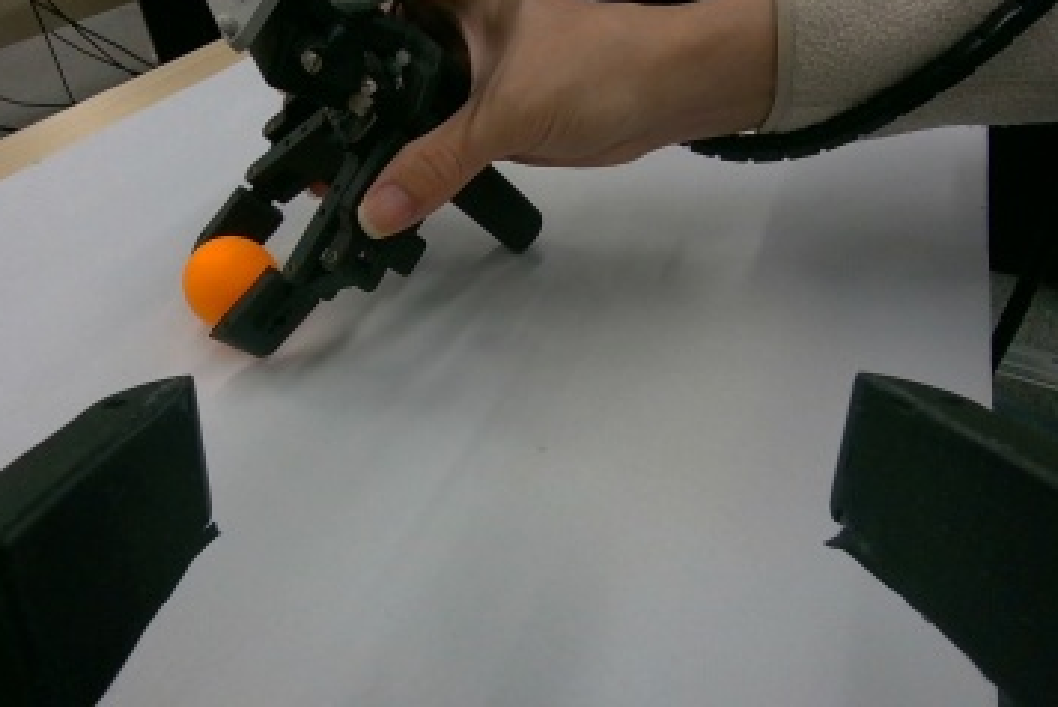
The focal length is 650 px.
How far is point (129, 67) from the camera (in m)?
1.556
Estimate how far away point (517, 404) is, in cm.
25.7
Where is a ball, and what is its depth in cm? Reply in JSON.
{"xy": [227, 272], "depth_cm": 26.0}
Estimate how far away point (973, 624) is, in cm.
7.0
